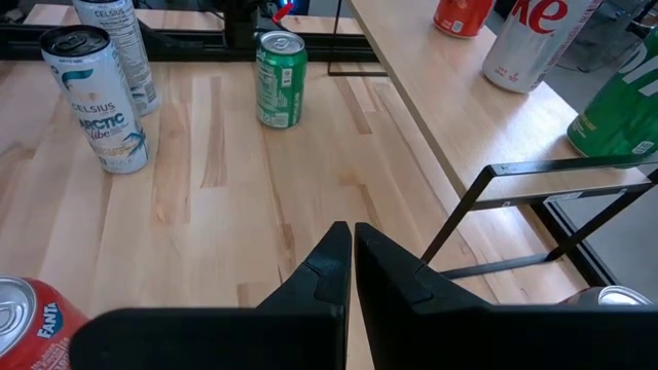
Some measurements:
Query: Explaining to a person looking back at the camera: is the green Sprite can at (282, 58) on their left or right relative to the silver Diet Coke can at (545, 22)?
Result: right
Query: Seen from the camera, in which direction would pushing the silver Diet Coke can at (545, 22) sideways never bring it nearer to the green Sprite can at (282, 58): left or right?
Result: right
